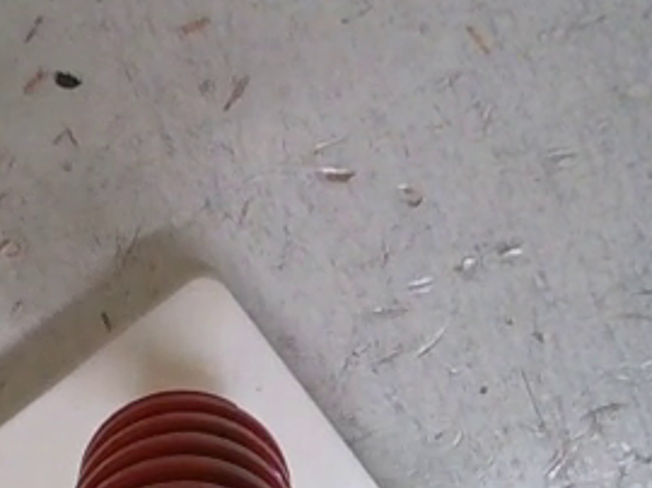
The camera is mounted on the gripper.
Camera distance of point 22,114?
17.8 cm
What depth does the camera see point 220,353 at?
17.8 cm
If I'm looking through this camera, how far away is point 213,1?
18.2 cm
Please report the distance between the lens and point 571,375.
19.6 cm
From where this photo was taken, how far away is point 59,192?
18.0 cm
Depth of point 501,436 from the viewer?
19.5 cm
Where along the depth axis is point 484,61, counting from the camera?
18.9 cm
